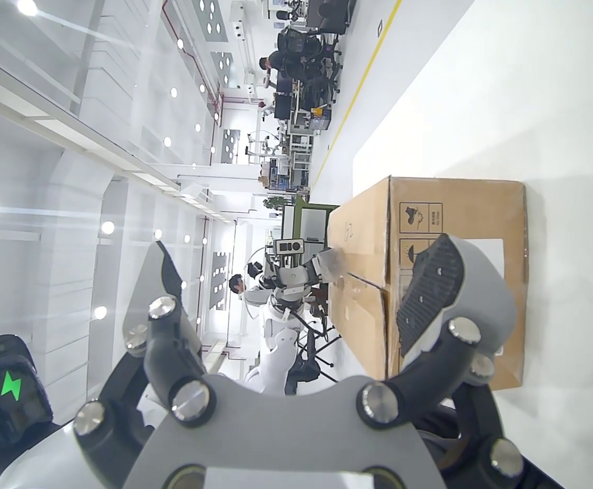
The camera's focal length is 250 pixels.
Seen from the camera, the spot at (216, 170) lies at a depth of 20 feet.
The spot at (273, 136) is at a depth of 20 feet.
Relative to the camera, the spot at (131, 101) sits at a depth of 15 feet.
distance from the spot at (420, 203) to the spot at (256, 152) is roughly 22 feet
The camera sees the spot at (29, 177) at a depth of 11 feet.
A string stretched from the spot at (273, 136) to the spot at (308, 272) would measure 21 feet.
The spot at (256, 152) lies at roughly 21 feet from the camera.
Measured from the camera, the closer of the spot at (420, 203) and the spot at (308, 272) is the spot at (420, 203).
